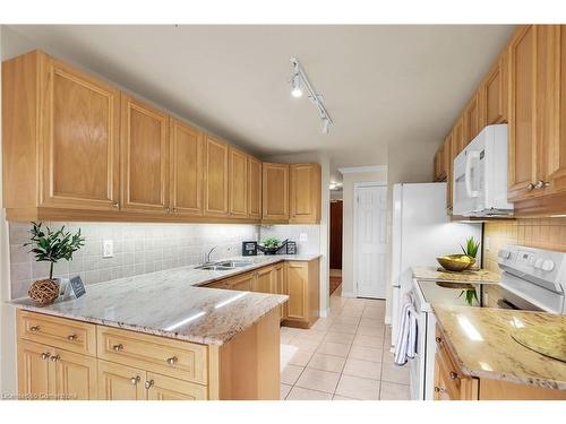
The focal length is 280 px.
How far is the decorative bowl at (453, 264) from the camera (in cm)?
239.1
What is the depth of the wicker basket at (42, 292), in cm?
141.6
